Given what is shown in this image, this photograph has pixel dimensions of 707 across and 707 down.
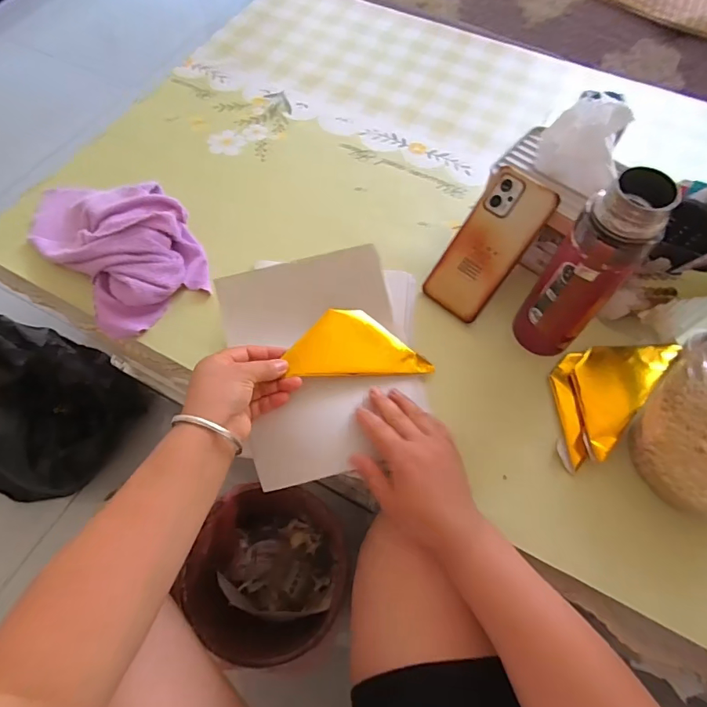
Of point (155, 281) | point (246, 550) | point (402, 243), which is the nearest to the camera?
point (155, 281)

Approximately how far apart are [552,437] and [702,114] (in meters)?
0.583

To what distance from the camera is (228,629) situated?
24.34 inches

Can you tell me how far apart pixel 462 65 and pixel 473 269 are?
0.445 metres

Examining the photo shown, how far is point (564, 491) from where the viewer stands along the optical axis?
0.447 meters

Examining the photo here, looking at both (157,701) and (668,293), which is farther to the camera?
(668,293)

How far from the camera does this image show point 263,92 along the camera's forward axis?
0.732 meters

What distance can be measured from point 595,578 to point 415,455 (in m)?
0.214

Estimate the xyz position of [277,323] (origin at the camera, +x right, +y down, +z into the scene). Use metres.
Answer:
(-0.087, -0.035, 0.525)

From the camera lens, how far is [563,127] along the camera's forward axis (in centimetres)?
48.2

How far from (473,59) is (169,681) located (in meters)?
0.932

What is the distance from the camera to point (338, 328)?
0.488 metres

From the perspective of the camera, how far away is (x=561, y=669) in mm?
322

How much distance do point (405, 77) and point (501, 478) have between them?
64.8cm

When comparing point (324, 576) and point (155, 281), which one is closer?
point (155, 281)

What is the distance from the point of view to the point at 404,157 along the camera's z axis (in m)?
0.663

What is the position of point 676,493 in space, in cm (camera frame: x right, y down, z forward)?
(29.4, 12.7, 41.4)

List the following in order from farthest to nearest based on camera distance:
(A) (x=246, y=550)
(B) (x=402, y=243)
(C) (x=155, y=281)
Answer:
(A) (x=246, y=550), (B) (x=402, y=243), (C) (x=155, y=281)

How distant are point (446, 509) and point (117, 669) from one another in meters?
0.265

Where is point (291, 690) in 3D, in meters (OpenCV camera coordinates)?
(-0.103, 0.564, 0.761)

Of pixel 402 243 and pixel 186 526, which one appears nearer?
pixel 186 526

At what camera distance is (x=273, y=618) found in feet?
2.077

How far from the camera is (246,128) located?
2.254 ft
